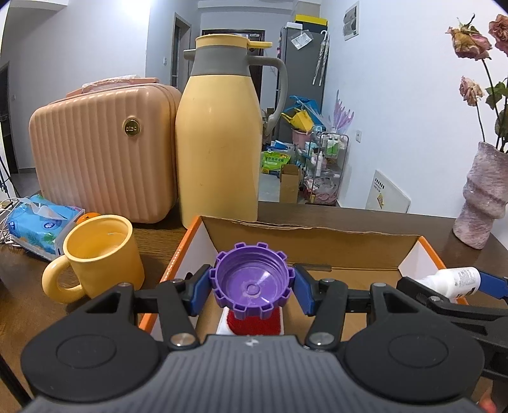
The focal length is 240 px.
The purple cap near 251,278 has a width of 0.048 m.
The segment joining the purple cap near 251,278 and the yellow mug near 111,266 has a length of 0.168 m.
